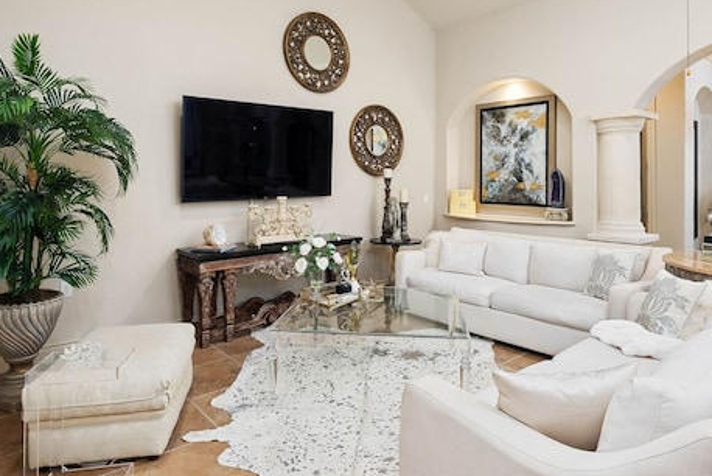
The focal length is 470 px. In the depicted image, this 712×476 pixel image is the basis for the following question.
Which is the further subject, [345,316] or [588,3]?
[588,3]

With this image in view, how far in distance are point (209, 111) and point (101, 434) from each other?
263cm

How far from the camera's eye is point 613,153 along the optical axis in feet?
14.2

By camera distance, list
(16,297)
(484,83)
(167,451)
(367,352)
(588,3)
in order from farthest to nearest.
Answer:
(484,83), (588,3), (367,352), (16,297), (167,451)

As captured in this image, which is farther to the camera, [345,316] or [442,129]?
[442,129]

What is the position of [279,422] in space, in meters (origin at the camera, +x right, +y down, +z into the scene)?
(-0.41, 0.98, 2.62)

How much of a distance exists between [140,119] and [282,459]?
2840mm

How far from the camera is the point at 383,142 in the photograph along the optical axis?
17.6 ft

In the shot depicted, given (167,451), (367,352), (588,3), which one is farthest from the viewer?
(588,3)

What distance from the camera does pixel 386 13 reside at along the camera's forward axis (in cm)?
527

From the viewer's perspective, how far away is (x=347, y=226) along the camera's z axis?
16.8 feet

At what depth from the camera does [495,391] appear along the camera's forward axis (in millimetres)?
1919

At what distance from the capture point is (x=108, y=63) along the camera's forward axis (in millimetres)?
3567

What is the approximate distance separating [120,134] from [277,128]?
1621 mm

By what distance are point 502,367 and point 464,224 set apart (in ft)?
8.59

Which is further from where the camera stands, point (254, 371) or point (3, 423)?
point (254, 371)

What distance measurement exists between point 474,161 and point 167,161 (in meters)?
3.71

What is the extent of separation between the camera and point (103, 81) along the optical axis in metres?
3.56

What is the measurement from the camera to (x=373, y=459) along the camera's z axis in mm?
2268

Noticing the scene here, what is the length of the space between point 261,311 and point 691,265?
10.9 feet

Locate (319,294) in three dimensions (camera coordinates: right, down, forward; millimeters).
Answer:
(-241, 369, 3164)

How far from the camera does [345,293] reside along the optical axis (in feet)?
10.5

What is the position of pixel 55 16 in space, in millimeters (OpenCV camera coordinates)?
(-2194, -1621, 3343)
